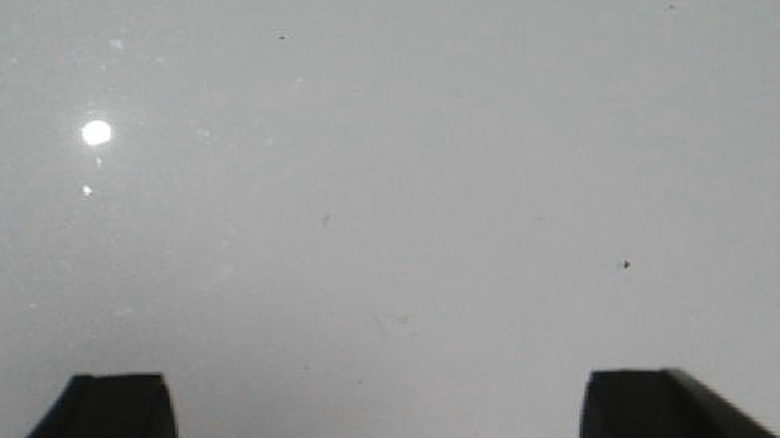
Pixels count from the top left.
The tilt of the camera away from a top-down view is 27°.
